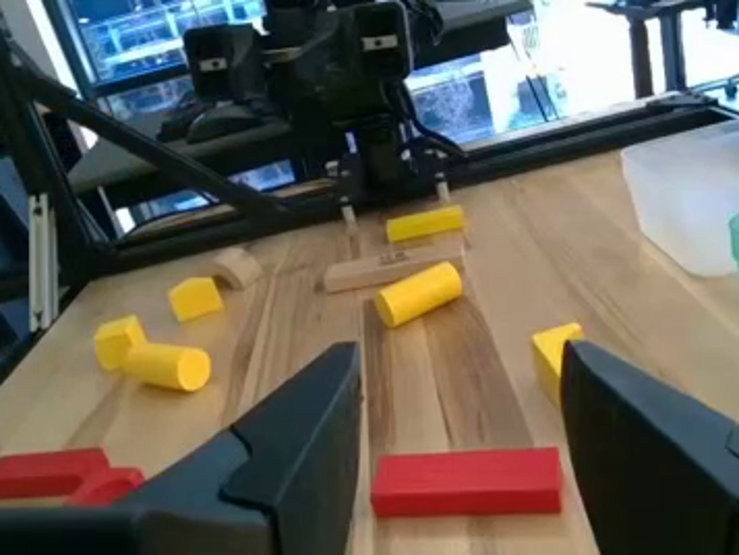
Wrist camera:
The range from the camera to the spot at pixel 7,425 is 0.511 metres.
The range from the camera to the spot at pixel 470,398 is 0.397 metres.
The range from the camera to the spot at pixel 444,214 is 0.638 metres.
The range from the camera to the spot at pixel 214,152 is 1.024 metres.
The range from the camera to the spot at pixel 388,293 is 0.491 metres.
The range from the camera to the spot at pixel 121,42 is 3.188 metres.
